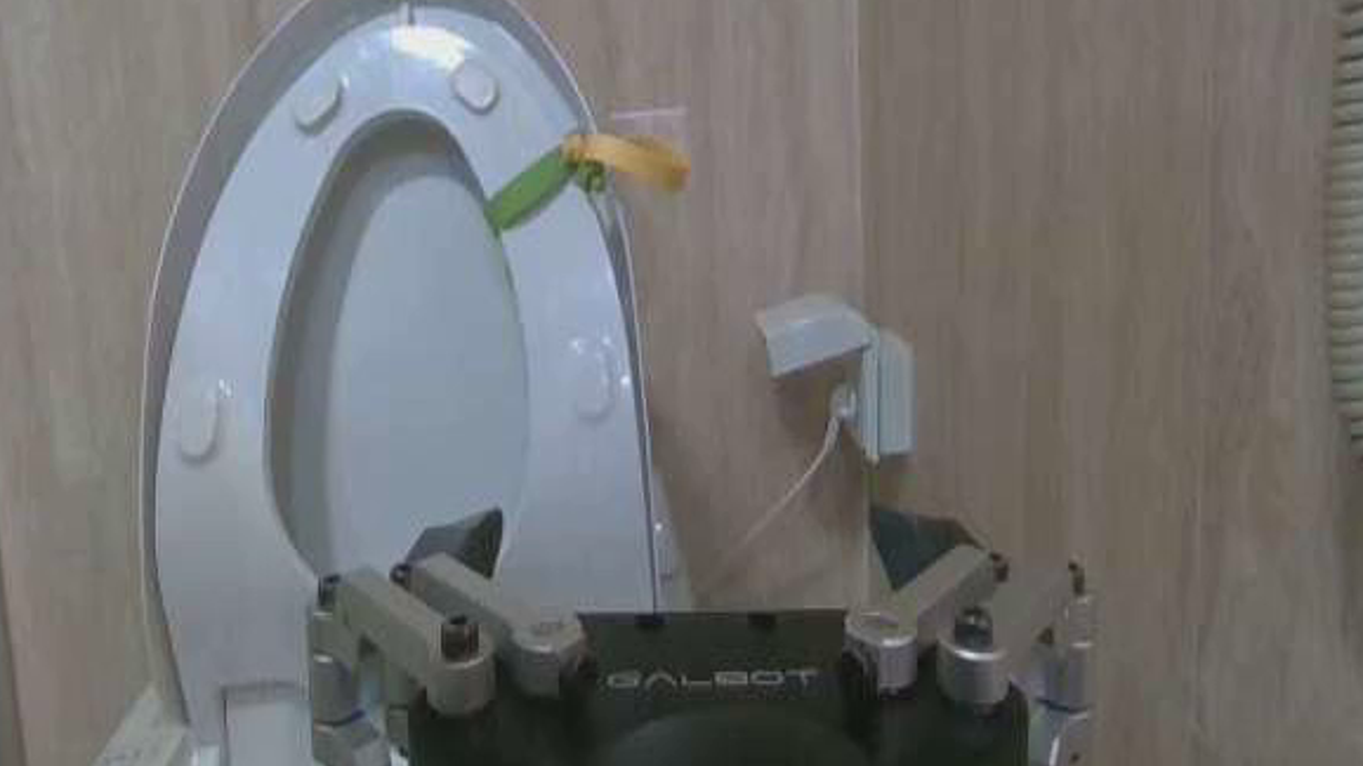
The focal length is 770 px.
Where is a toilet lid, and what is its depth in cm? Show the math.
Location: (378, 368)
Edges: (146, 366), (635, 322)
Size in pixels = √((635 − 146)² + (366 − 322)²) = 491 px
True size ≈ 36.7 cm
Distance = focal length × true size / size in pixels = 770 × 36.7 / 491 = 57.6 cm
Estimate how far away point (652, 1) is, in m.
0.903
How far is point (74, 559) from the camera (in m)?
0.889
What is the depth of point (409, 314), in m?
0.637
